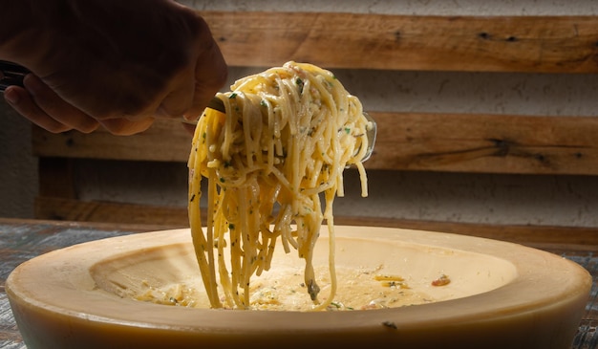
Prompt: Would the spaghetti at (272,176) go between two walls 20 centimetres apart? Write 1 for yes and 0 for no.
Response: 1

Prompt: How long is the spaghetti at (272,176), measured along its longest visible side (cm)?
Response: approx. 19 centimetres

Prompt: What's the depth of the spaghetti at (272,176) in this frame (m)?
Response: approx. 0.95 metres

